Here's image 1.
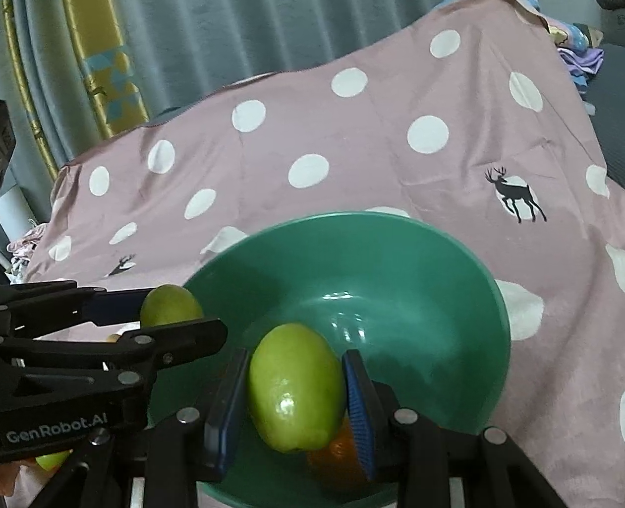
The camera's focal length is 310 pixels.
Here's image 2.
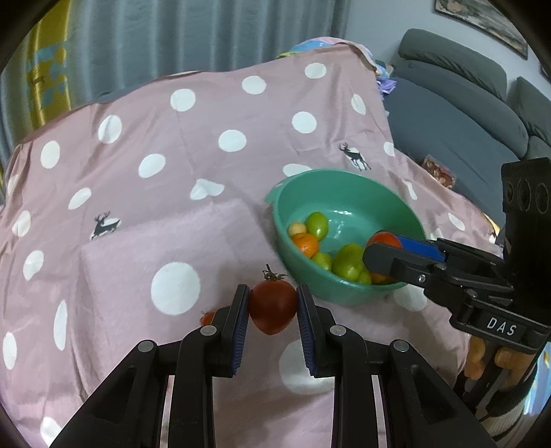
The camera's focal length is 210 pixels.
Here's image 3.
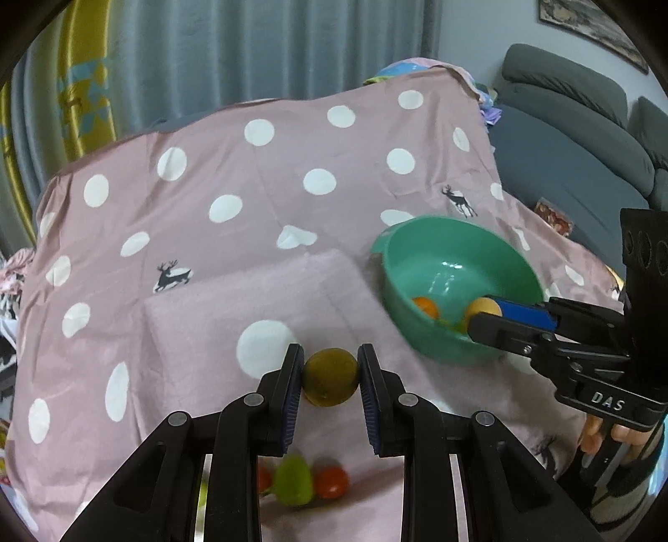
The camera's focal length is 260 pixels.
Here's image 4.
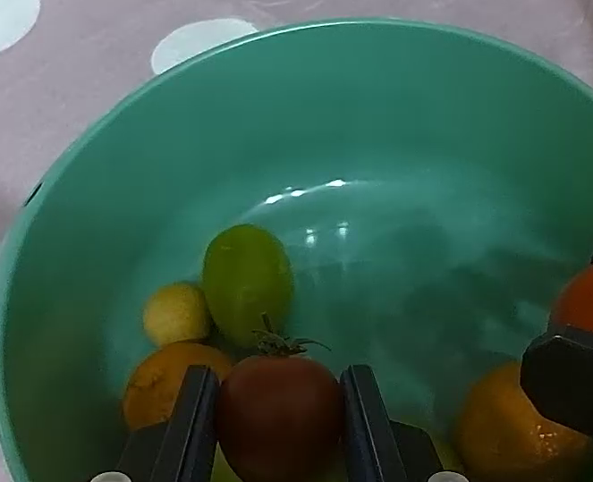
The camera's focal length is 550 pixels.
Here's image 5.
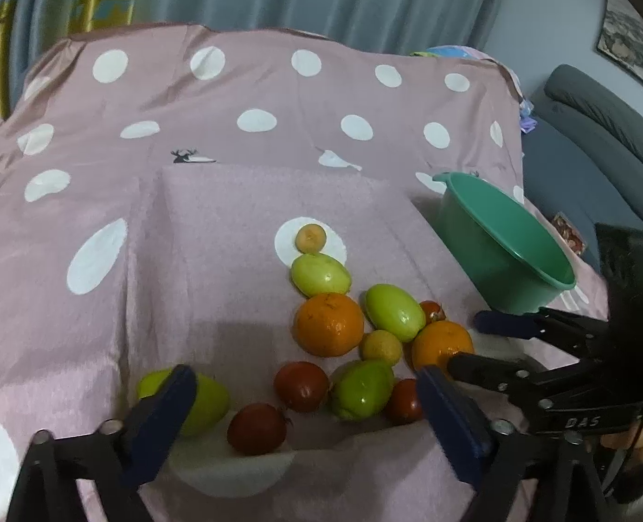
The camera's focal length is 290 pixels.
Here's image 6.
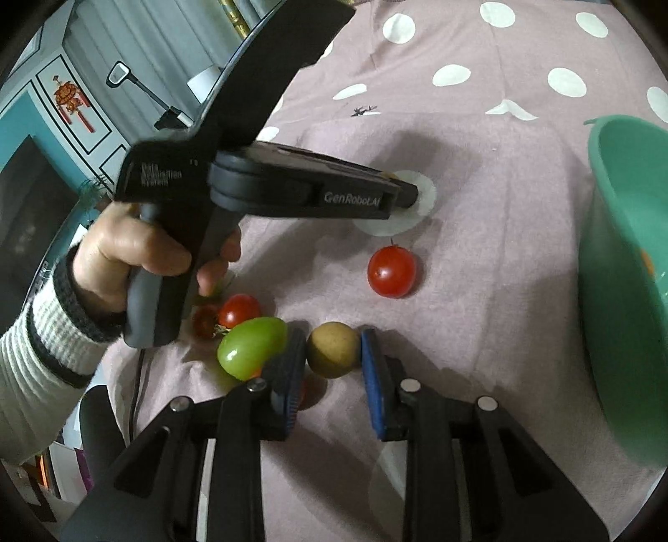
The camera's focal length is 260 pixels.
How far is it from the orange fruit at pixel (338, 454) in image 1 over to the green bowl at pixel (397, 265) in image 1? 140 millimeters
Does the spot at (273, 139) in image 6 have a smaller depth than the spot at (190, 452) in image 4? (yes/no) no
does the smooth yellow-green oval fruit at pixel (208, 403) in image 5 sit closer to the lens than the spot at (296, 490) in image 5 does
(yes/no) no
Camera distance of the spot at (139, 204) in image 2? 331 millimeters
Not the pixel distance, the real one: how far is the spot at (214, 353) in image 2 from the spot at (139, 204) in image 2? 360 millimeters
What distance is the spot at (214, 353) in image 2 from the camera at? 69 millimeters
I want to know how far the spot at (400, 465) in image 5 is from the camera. 111 millimeters
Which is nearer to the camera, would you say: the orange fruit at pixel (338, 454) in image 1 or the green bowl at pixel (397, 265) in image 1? the orange fruit
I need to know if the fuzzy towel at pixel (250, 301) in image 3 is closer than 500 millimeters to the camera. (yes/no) yes
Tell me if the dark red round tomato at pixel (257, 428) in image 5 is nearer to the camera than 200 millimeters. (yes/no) yes
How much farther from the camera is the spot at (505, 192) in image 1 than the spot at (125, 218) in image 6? 260 millimeters
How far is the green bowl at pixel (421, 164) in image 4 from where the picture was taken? 224 millimeters
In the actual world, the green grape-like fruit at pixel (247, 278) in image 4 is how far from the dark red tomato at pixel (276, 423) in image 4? 92 millimeters
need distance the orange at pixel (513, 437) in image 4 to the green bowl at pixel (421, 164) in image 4 121 millimeters
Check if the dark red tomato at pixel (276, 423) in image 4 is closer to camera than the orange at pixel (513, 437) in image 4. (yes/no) yes
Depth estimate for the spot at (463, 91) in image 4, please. 194 millimeters
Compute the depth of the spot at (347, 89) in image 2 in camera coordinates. 479 millimeters
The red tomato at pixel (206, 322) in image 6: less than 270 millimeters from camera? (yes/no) yes
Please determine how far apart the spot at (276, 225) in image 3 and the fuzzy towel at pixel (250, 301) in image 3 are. 174 millimeters
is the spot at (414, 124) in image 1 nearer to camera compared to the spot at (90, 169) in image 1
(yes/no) yes
